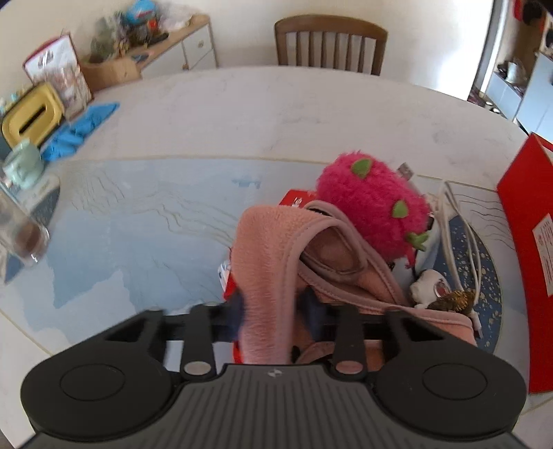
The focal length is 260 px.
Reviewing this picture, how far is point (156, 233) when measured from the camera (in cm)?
25.4

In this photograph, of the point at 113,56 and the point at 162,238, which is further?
the point at 113,56

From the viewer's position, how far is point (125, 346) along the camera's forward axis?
0.063 metres

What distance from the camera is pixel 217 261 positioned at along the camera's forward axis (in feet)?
0.766

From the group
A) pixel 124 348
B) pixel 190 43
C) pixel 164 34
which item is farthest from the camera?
pixel 190 43

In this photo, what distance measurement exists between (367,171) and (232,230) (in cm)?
14.0

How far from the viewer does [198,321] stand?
8.5cm

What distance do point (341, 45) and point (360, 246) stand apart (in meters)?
1.057

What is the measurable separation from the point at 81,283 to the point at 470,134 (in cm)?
60.4

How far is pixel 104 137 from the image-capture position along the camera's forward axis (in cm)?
38.0

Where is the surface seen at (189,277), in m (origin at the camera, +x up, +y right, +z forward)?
(-0.042, -0.076, 0.225)

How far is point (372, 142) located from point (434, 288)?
22.7cm

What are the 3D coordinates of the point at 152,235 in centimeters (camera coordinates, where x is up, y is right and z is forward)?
(-0.4, -12.6, 25.3)

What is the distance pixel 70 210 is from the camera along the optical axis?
11.28 inches

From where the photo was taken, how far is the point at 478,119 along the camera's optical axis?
360 mm

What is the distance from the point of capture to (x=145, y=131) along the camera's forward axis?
36.9 cm

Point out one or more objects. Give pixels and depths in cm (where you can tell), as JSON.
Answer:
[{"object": "yellow tissue box", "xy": [29, 117]}, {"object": "fuzzy pink fleece garment", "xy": [270, 249]}, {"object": "clear drinking glass", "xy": [20, 238]}, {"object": "pale green mug", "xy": [24, 165]}, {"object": "crumpled blue cloth", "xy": [81, 129], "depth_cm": 38.1}, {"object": "red packet", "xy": [297, 198], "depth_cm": 25.1}]

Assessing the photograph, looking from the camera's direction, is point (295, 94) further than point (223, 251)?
Yes
